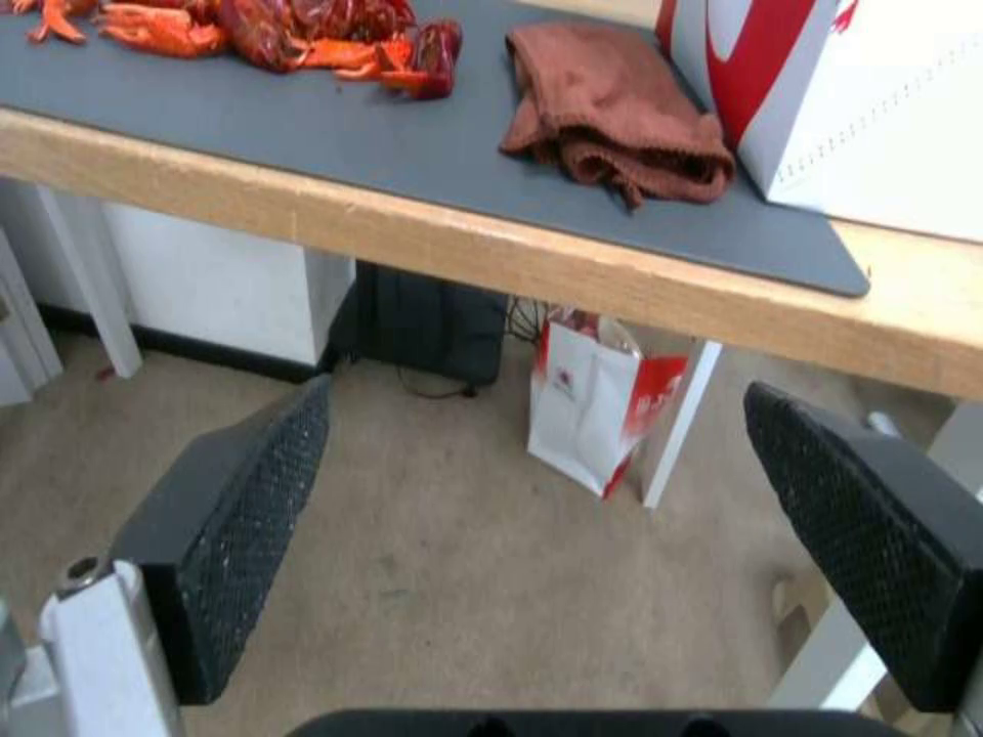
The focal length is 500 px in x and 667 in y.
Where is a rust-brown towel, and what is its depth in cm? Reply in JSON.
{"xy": [656, 141], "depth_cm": 24.7}
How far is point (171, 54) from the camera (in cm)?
30.1
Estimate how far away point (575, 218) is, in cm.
23.7
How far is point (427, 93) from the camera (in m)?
0.304
